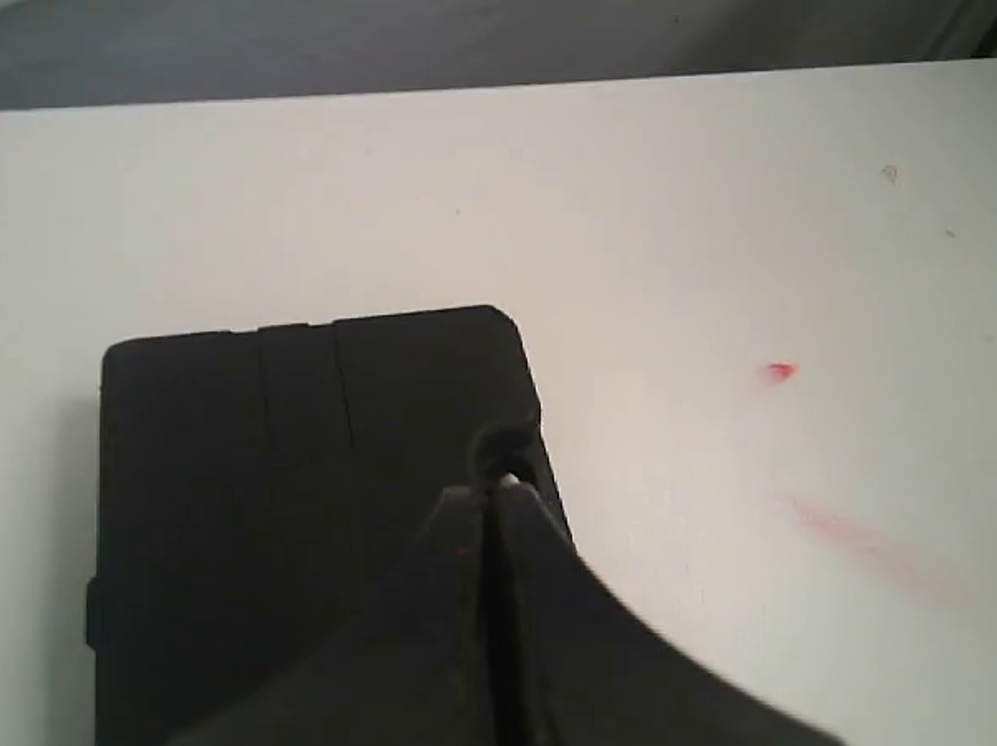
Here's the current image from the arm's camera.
I want to know the distance between the gripper fingertips and the case at pixel (252, 499). Answer in a sentence. -> The case at pixel (252, 499) is 10.6 inches away.
